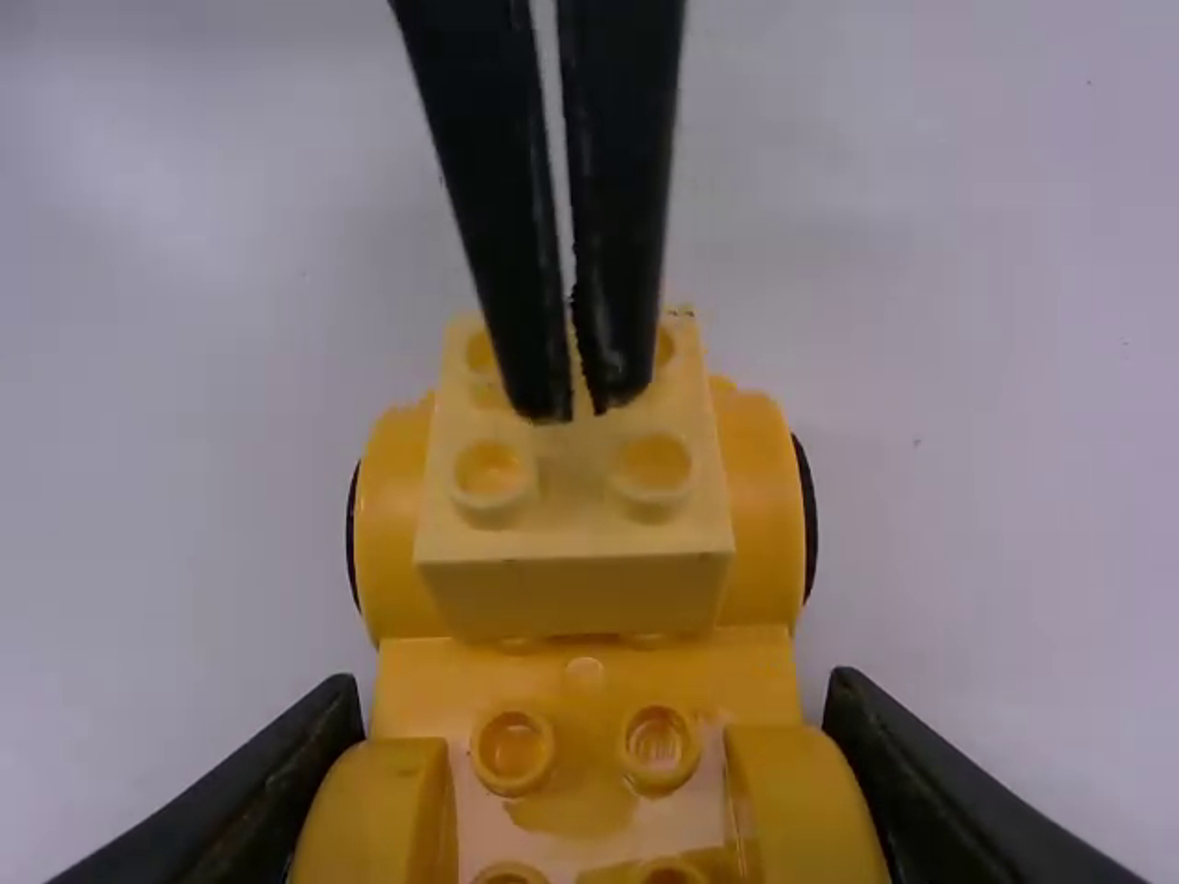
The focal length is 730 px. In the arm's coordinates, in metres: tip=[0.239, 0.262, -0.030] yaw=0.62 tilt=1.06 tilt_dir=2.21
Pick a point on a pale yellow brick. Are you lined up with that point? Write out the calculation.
Pale yellow brick: at (575, 593)
Where the gripper would land if it went straight down: (597, 715)
Error right in the image ≈ -0.001 m
Error up in the image ≈ 0.007 m
Image right, in the arm's axes = (cos(yaw), sin(yaw)) = (cos(0.62), sin(0.62)) = (0.814, 0.581)
Image up, in the arm's axes = (-sin(yaw), cos(yaw)) = (-0.581, 0.814)
Move = error right × image right + error up × image up = -0.001 × (0.814, 0.581) + 0.007 × (-0.581, 0.814) = (-0.005, 0.005) m
New position = tip + move = (0.239, 0.262) + (-0.005, 0.005) = (0.234, 0.267) m
Length of the move = √((-0.005)² + 0.005²) = 0.007 m
Lined up (within 0.02 m)? 0.007 < 0.02, so yes
